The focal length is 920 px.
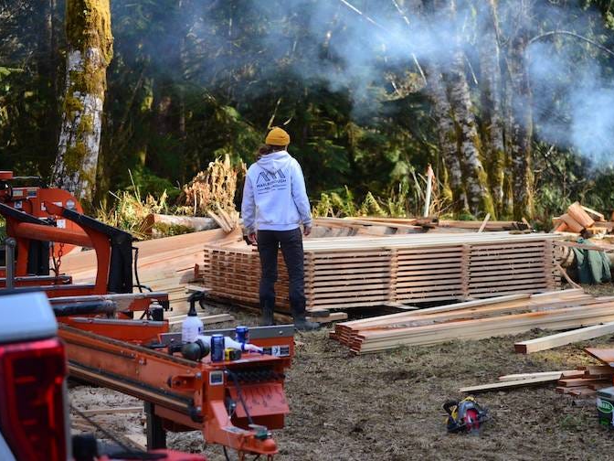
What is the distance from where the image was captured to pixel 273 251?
393 inches

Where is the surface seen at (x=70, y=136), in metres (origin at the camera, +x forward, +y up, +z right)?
(13.62, 1.37, -3.44)

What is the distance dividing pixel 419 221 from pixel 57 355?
11.2m

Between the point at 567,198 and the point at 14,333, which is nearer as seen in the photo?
the point at 14,333

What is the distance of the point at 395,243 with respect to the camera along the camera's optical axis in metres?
10.9

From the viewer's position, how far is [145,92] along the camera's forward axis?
22.3m

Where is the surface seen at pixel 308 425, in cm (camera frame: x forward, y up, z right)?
(652, -138, 1)

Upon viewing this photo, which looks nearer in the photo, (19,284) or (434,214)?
(19,284)

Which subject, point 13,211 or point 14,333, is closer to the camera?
point 14,333

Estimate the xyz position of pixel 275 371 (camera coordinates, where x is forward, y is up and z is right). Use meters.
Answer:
(4.65, -0.71, -0.16)

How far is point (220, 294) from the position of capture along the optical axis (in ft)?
37.2

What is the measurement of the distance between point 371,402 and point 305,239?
4.91m

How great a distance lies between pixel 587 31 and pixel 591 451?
2174cm

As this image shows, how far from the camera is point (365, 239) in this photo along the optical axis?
11455mm

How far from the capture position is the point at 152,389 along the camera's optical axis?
15.3ft

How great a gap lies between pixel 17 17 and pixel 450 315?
17.5 meters

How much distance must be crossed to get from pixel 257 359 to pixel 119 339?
140 cm

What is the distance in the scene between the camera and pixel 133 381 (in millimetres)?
4821

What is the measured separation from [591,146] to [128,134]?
12.7 meters

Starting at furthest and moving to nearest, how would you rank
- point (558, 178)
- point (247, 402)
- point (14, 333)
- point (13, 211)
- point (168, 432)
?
point (558, 178)
point (13, 211)
point (168, 432)
point (247, 402)
point (14, 333)

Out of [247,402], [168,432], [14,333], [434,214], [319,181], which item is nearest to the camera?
[14,333]

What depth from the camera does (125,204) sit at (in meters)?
15.6

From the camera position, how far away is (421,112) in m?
22.9
